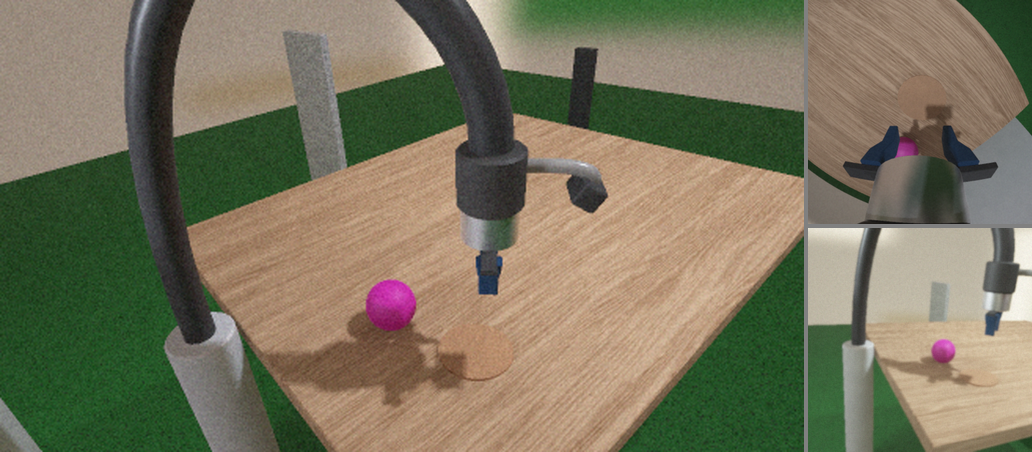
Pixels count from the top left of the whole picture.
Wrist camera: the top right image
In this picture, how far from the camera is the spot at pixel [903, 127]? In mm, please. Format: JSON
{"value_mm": 269}

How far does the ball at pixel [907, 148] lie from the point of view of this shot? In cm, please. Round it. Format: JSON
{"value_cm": 24}

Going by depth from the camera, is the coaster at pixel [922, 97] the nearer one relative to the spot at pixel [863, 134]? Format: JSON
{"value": true}

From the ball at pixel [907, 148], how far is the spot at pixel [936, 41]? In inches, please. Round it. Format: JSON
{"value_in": 8}

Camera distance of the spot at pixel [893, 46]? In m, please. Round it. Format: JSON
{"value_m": 0.19}

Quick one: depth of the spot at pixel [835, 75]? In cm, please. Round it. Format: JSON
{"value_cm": 21}

